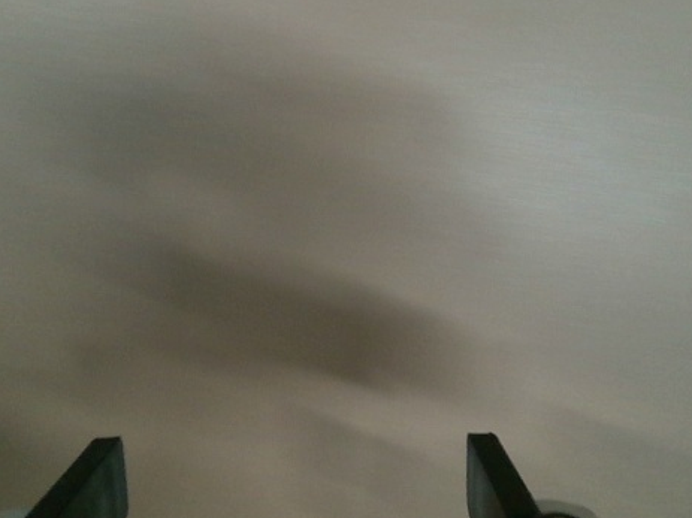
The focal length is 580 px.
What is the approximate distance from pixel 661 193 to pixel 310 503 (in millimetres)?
164

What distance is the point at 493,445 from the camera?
0.14m

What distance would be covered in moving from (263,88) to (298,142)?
2.1 cm

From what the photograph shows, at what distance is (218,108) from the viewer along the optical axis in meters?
0.19

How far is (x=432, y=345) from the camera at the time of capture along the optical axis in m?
0.20

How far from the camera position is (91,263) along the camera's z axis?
203mm

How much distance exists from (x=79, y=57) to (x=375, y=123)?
0.10 m

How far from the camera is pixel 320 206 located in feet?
0.64

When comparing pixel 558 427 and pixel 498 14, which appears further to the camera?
pixel 558 427

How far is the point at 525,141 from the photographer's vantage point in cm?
18.6

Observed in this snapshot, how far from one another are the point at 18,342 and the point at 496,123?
0.613 feet

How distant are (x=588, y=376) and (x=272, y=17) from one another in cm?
16.1

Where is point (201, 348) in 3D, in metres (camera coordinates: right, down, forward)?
(-0.052, 0.032, 0.207)

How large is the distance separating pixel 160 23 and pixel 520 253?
14.1 cm

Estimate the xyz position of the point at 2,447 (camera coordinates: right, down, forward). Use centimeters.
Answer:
(-13.2, 7.2, 22.1)

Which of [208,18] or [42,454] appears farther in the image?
[42,454]

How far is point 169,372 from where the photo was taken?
0.21 m

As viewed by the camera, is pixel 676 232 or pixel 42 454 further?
pixel 42 454

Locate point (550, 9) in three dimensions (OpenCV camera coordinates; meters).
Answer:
(0.064, -0.078, 0.177)

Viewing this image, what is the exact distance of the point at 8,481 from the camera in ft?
0.73

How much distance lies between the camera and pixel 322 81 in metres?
0.18
